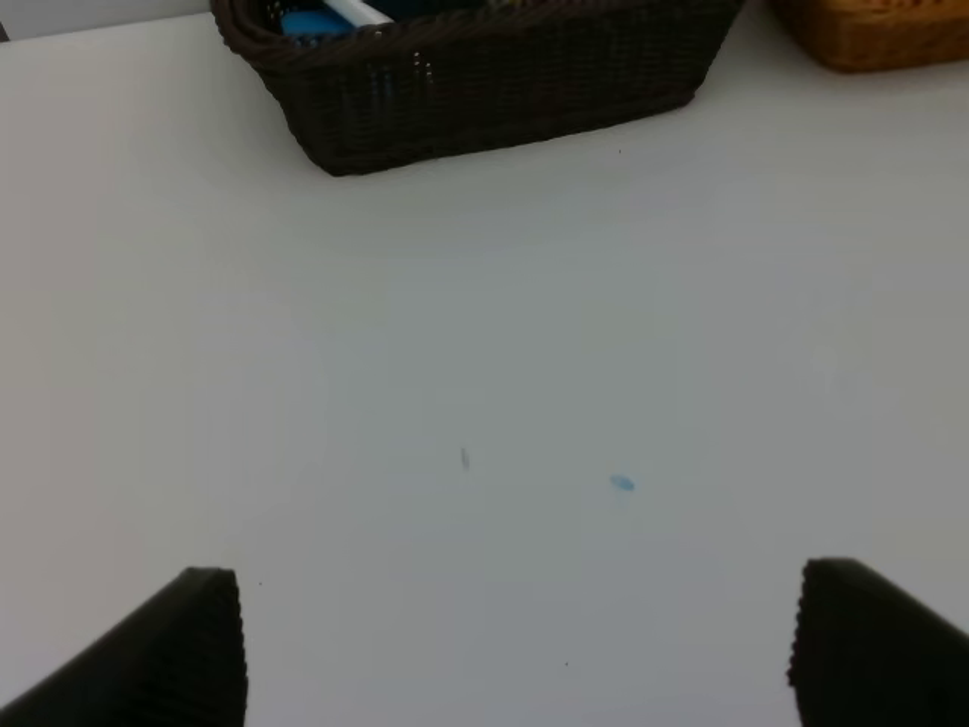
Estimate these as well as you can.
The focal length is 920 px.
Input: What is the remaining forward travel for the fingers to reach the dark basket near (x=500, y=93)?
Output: 16.2in more.
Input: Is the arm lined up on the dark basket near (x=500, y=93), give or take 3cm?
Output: yes
